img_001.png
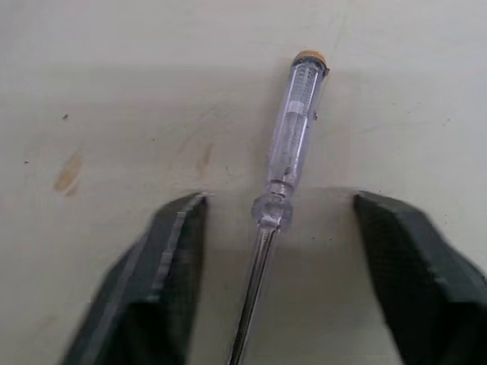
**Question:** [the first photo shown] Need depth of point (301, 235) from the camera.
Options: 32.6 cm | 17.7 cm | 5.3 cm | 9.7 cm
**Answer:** 9.7 cm

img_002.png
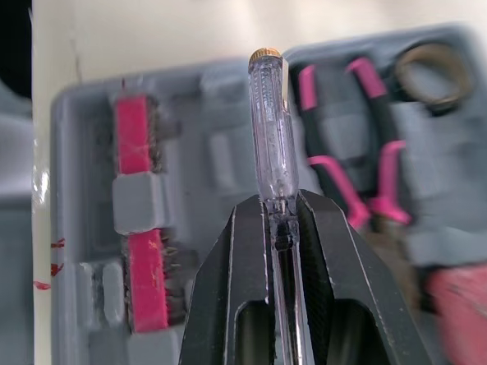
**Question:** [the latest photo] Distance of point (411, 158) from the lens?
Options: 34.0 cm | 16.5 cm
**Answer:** 16.5 cm

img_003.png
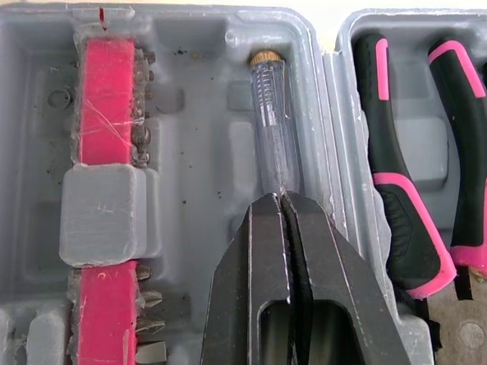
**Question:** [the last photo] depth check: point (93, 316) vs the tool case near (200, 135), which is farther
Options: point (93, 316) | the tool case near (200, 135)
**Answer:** the tool case near (200, 135)

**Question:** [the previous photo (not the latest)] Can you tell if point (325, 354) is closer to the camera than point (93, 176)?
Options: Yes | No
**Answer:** Yes

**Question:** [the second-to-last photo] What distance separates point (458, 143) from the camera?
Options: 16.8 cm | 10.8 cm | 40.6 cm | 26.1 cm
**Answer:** 16.8 cm

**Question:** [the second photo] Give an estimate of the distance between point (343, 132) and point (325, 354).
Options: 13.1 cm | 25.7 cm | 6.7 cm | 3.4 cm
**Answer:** 13.1 cm

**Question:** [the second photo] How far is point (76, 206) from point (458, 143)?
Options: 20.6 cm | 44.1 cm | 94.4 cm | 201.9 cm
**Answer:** 20.6 cm

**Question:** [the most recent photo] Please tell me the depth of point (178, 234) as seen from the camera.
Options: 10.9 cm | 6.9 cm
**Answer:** 10.9 cm

